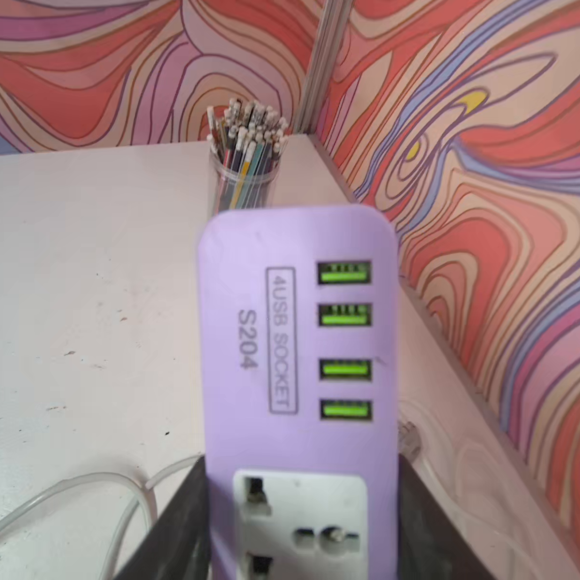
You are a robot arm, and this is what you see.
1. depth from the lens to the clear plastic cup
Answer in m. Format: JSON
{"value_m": 0.384}
